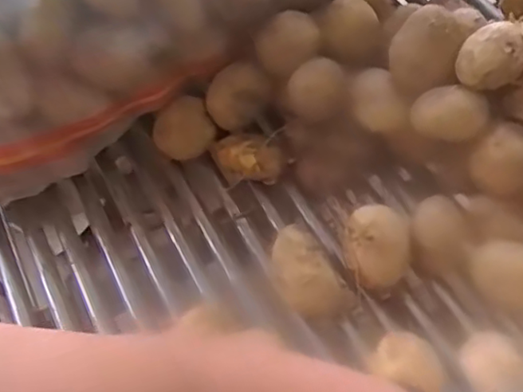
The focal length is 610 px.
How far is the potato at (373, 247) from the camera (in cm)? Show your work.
Opposite edges: (376, 204), (376, 290)
Actual size ~ 7.6 cm
Apparent size = 290 - 204 = 86 px
Depth = focal length * actual size / apparent size = 610 * 7.6 / 86 = 53.9 cm
